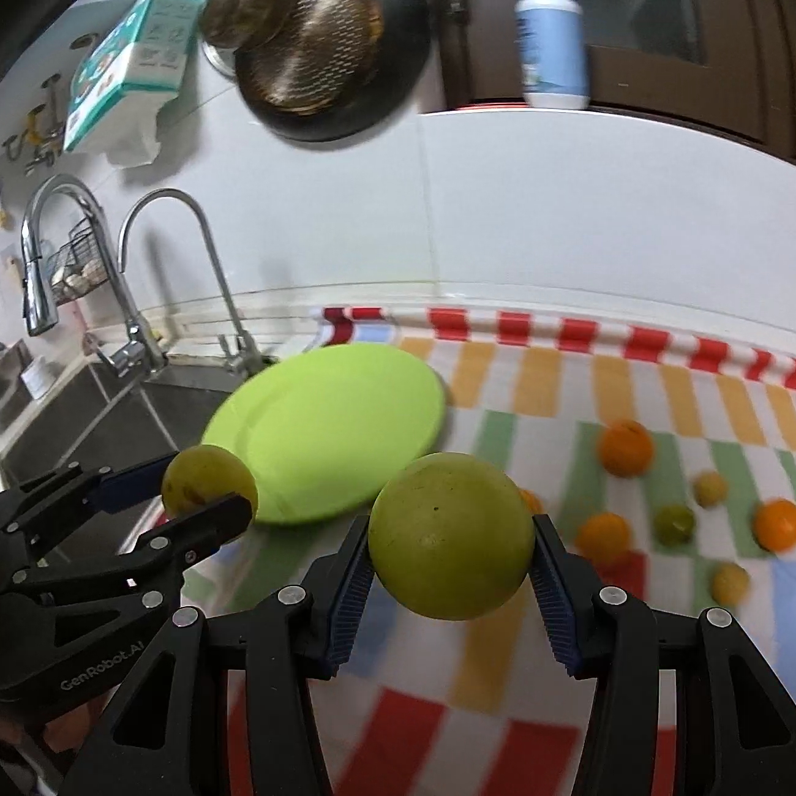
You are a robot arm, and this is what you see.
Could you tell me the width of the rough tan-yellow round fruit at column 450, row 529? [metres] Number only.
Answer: 0.044
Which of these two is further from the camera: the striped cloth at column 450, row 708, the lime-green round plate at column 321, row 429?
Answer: lime-green round plate
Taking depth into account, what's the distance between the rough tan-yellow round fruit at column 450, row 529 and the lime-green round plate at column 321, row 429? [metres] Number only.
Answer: 0.250
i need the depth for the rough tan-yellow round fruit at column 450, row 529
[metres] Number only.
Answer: 0.088
